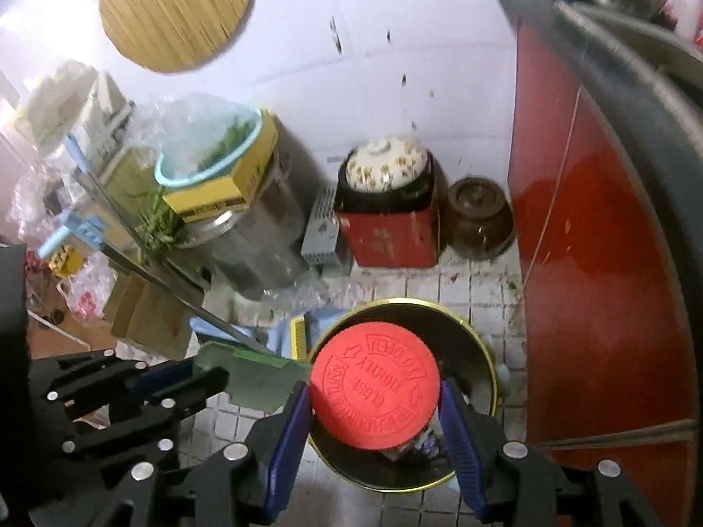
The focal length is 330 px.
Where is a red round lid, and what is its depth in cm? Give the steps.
Pixel: (375, 377)
Edges: (375, 322), (375, 449)
Apparent span = 449 − 322 = 127 px
Physical span ≈ 4.8 cm
Distance = focal length × physical span ÷ apparent span = 330 × 4.8 ÷ 127 = 12.5 cm
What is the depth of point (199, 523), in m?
0.05
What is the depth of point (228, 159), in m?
0.64
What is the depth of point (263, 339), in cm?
103.8
